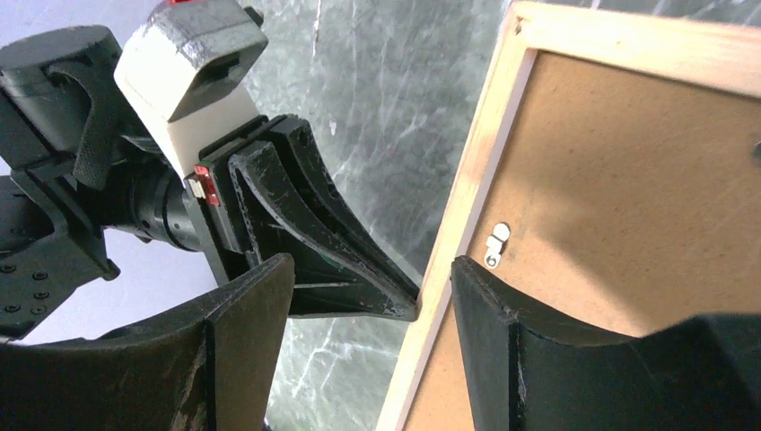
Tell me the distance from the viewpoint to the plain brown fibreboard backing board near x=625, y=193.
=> 13.3 cm
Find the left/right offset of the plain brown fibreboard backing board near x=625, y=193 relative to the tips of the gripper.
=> 8.7 cm right
